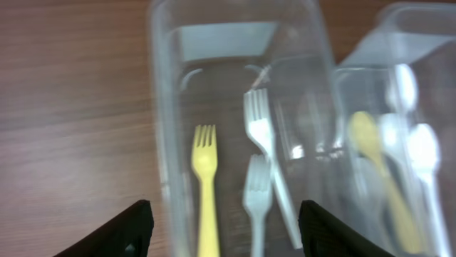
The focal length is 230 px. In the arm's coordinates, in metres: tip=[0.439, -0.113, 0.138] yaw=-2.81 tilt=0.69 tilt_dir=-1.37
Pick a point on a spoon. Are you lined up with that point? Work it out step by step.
Spoon: at (365, 135)
Going straight down, the gripper lands at: (211, 194)
Error right in the picture ≈ 0.171 m
Error up in the picture ≈ 0.065 m
Picture right, in the arm's axes = (cos(yaw), sin(yaw)) = (cos(-2.81), sin(-2.81)) = (-0.946, -0.326)
Picture up, in the arm's axes = (-sin(yaw), cos(yaw)) = (0.326, -0.946)
Move = error right * picture right + error up * picture up = 0.171 * (-0.946, -0.326) + 0.065 * (0.326, -0.946) = (-0.141, -0.117) m
Target = tip + move = (0.439, -0.113) + (-0.141, -0.117) = (0.298, -0.230) m
Length of the move = sqrt((-0.141)^2 + (-0.117)^2) = 0.183 m
Lined up (within 0.02 m)? 0.183 >= 0.02, so no
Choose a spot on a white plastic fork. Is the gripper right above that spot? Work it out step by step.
White plastic fork: at (257, 200)
Going straight down, the gripper lands at: (211, 194)
Error right in the picture ≈ 0.049 m
Error up in the picture ≈ -0.006 m
Picture right, in the arm's axes = (cos(yaw), sin(yaw)) = (cos(-2.81), sin(-2.81)) = (-0.946, -0.326)
Picture up, in the arm's axes = (-sin(yaw), cos(yaw)) = (0.326, -0.946)
Move = error right * picture right + error up * picture up = 0.049 * (-0.946, -0.326) + (-0.006) * (0.326, -0.946) = (-0.048, -0.010) m
Target = tip + move = (0.439, -0.113) + (-0.048, -0.010) = (0.391, -0.123) m
Length of the move = sqrt((-0.048)^2 + (-0.010)^2) = 0.049 m
Lined up (within 0.02 m)? 0.049 >= 0.02, so no
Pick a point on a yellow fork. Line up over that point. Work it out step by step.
Yellow fork: at (204, 142)
Going straight down, the gripper lands at: (211, 194)
Error right in the picture ≈ -0.009 m
Error up in the picture ≈ 0.054 m
Picture right, in the arm's axes = (cos(yaw), sin(yaw)) = (cos(-2.81), sin(-2.81)) = (-0.946, -0.326)
Picture up, in the arm's axes = (-sin(yaw), cos(yaw)) = (0.326, -0.946)
Move = error right * picture right + error up * picture up = -0.009 * (-0.946, -0.326) + 0.054 * (0.326, -0.946) = (0.026, -0.048) m
Target = tip + move = (0.439, -0.113) + (0.026, -0.048) = (0.465, -0.161) m
Length of the move = sqrt(0.026^2 + (-0.048)^2) = 0.055 m
Lined up to begin with (within 0.02 m)? 0.055 >= 0.02, so no
